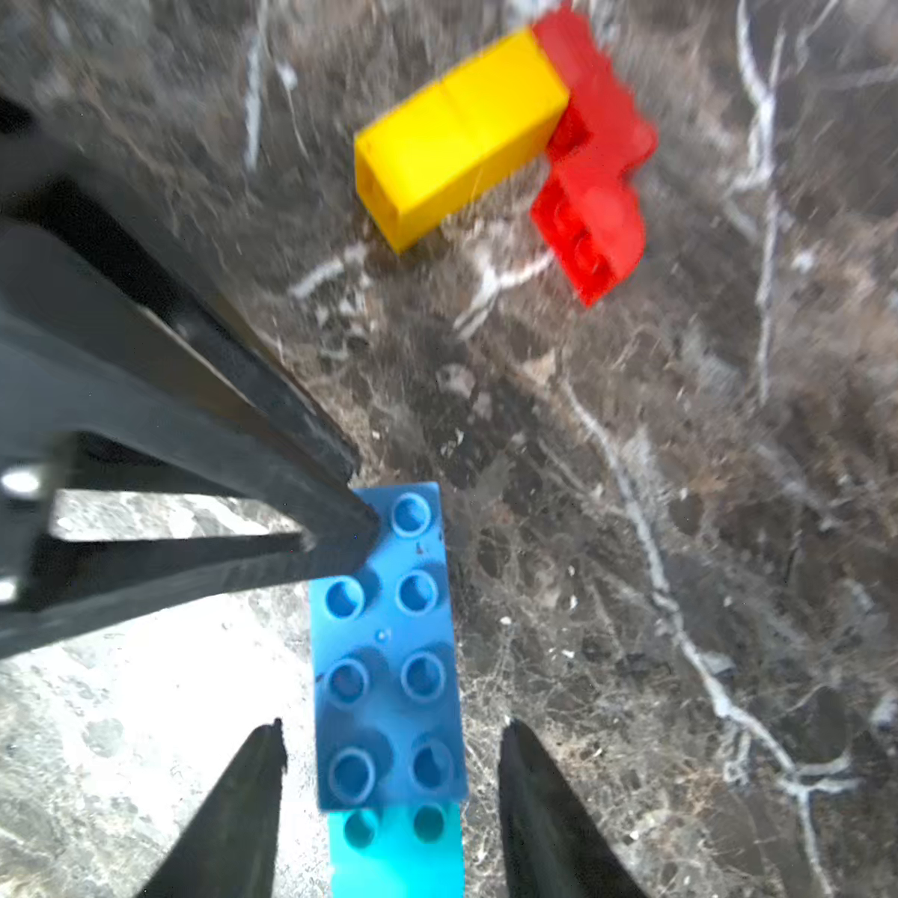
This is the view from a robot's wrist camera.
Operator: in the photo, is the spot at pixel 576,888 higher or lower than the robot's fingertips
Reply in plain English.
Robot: The spot at pixel 576,888 is lower in the photo.
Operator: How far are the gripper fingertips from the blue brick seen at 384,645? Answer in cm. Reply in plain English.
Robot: Right now, the blue brick seen at 384,645 is 1.9 cm from the gripper tips.
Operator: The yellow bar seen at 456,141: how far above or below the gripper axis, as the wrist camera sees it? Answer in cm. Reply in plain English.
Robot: In the tool frame, the up-or-down offset from the tool line to the yellow bar seen at 456,141 is 10.4 cm up.
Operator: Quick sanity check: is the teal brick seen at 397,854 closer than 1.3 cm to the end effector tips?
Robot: No
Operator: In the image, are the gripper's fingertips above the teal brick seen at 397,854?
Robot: Yes.
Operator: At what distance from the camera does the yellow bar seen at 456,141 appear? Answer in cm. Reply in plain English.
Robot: The yellow bar seen at 456,141 is at a depth of 18.7 cm.
